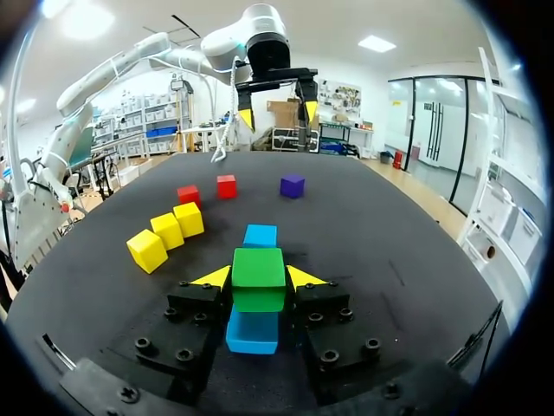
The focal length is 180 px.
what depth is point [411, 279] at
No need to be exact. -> About 14 centimeters.
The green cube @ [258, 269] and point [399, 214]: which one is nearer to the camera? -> The green cube @ [258, 269].
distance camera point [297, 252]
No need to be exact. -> About 19 centimeters.
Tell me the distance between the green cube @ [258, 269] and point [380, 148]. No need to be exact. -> About 532 centimeters.
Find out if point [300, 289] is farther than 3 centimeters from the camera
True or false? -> True.
